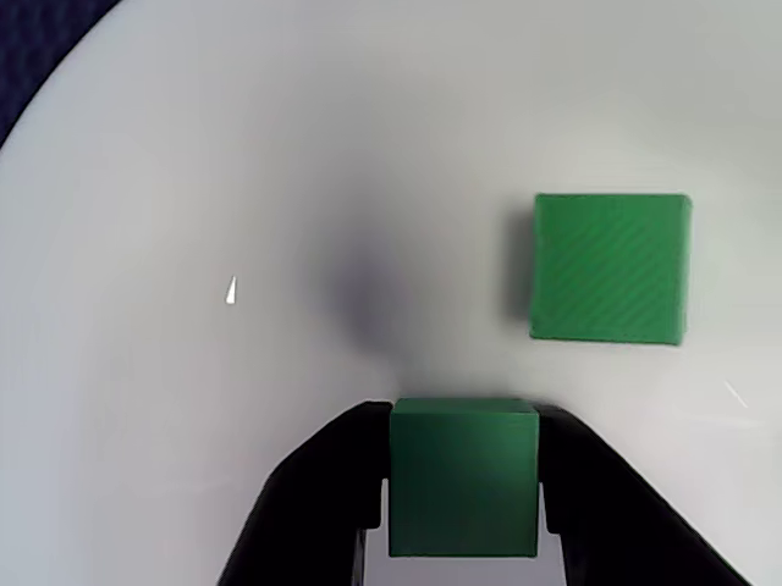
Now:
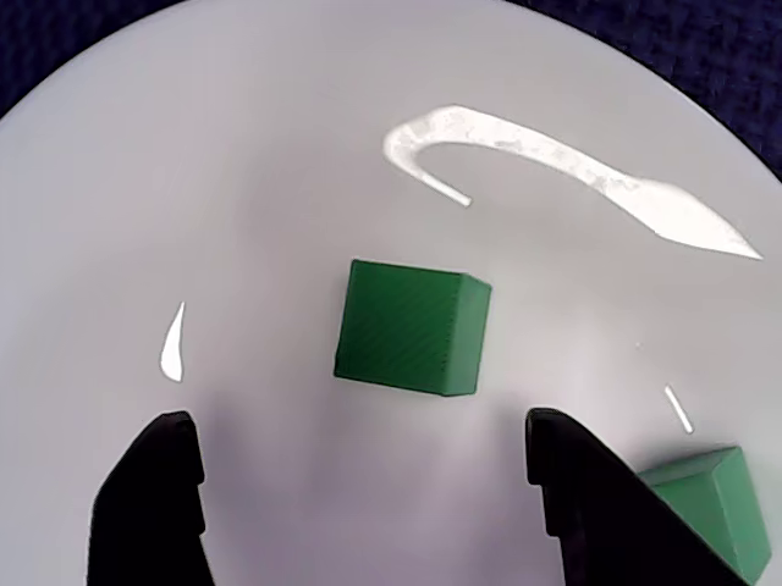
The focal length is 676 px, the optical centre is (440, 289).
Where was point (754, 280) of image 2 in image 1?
out of view
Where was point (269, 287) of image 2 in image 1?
[403, 255]
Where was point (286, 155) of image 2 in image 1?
[399, 89]
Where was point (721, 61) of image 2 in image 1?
out of view
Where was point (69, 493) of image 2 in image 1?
[169, 536]
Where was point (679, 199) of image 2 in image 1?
out of view
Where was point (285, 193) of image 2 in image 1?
[406, 136]
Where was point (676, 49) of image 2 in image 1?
out of view
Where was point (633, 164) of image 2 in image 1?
out of view
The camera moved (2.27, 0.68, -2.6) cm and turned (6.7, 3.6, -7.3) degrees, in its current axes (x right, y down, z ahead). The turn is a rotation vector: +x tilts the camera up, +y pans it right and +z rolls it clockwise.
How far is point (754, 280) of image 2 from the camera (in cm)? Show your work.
Match in image 1: out of view, so can't triangulate
Estimated depth: about 11.2 cm
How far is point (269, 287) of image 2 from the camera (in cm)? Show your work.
Match in image 1: (403, 255)
Lens distortion: small
Without the rotation = (403, 255) rotated by (-6.7, -3.6, 7.3) degrees = (360, 327)
Parallax in x = 360 - 269 = 91 px
Pixels from centre = 360 - 440 = -80 px
Depth = (focal length * move right - pixels from centre * move ahead) / parallax = (676 * 2.27 - (-80) * (-2.6)) / 91 = (1534.52 - 208) / 91 = 1326.52 / 91 = 14.6 cm
